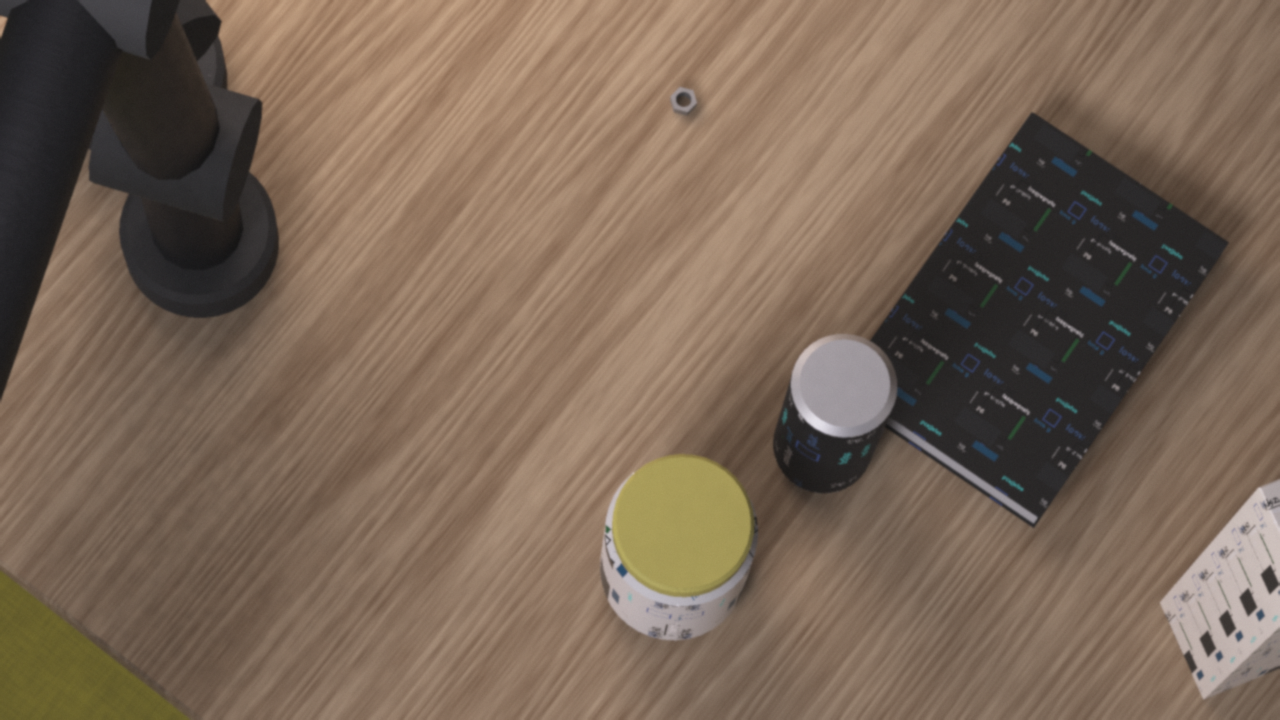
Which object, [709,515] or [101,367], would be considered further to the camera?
[101,367]

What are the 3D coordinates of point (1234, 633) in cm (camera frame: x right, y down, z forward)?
(29.4, 13.5, 191.2)

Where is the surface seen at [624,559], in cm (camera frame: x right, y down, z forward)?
(-0.8, 9.9, 191.2)

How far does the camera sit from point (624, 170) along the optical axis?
2.085 metres

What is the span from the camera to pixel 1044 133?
2.074m

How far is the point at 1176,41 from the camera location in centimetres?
211.6

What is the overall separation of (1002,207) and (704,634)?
0.915 ft

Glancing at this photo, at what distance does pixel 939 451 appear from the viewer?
6.680 feet

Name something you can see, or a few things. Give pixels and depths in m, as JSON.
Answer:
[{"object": "nut", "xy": [683, 93], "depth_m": 2.093}, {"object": "jar", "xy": [678, 547], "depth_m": 1.913}]

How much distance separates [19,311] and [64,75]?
0.096 meters

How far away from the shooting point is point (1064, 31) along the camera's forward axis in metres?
2.115

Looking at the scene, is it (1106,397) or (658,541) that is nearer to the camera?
(658,541)

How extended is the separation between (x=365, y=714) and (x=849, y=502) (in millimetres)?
278

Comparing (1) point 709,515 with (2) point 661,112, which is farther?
(2) point 661,112

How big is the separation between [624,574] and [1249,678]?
0.341 m

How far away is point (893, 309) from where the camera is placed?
2046mm

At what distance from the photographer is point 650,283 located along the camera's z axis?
2.069 metres

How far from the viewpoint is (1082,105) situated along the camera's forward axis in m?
2.104
